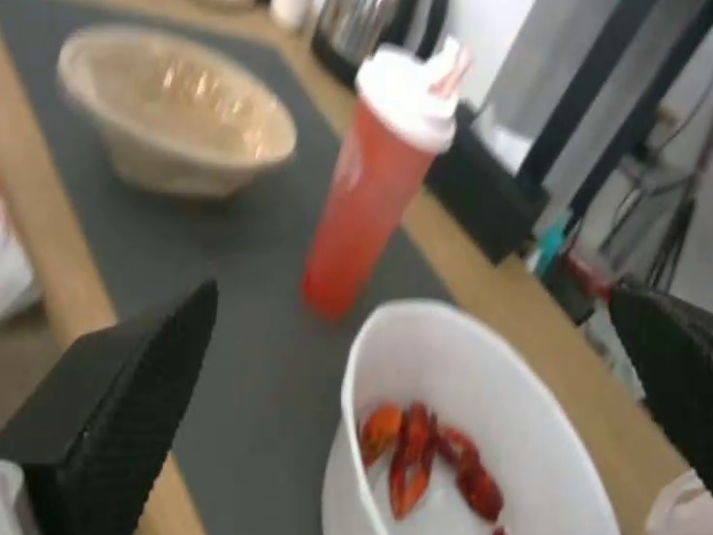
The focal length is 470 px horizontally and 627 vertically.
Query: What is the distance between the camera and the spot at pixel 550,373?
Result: 63.0 centimeters.
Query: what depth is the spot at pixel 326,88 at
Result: 82.1 centimeters from the camera.
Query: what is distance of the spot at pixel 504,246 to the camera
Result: It's about 72.9 centimeters away.
